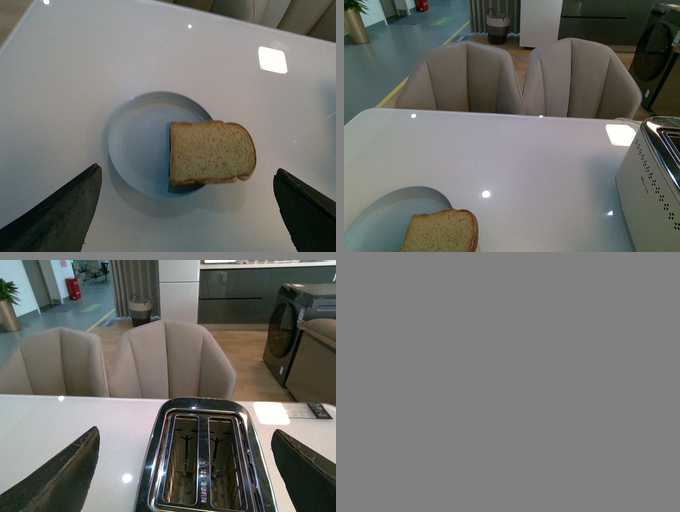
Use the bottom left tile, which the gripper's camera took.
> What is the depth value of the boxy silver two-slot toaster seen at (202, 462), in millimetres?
267 millimetres
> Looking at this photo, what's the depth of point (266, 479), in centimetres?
24.1 centimetres
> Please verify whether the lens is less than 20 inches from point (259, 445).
yes
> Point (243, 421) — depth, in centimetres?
32.7 centimetres
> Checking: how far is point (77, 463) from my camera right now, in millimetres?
78 millimetres
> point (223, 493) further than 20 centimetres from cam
yes
